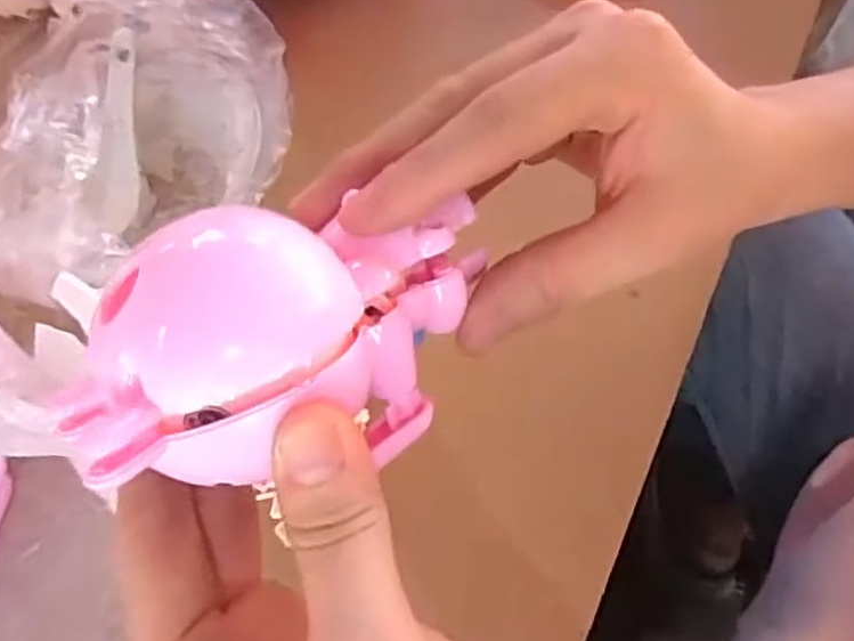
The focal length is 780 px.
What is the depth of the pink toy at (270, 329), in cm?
17.3
